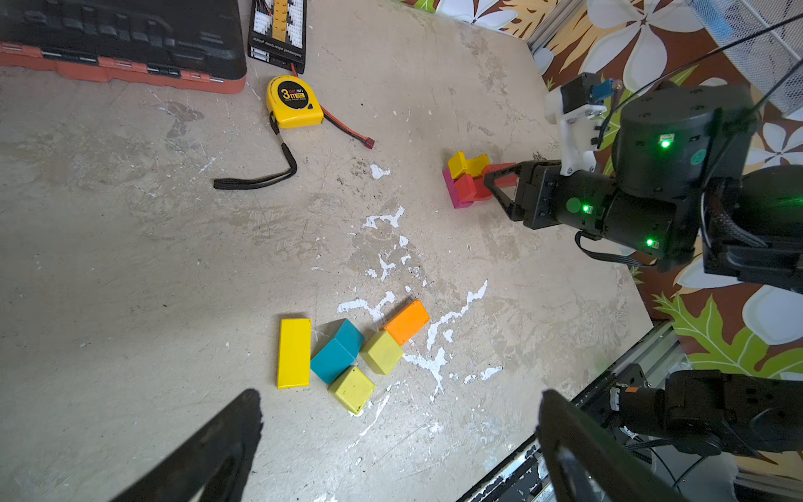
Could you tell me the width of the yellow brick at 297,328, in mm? 28mm
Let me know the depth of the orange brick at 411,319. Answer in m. 0.329m
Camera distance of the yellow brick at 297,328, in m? 0.272m
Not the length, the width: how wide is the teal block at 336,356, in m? 0.031m
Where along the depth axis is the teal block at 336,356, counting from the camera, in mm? 274mm
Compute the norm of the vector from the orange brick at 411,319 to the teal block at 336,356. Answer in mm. 95mm
